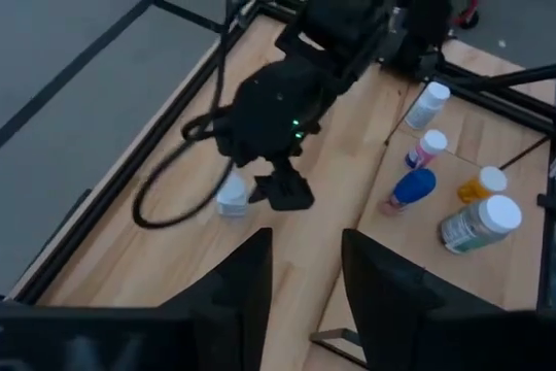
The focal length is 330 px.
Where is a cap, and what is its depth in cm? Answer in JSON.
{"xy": [499, 211], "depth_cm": 45.0}
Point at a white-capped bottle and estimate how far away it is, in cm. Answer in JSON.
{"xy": [232, 195], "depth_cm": 50.2}
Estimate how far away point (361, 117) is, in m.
0.70
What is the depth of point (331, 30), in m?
0.30
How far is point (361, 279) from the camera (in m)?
0.09
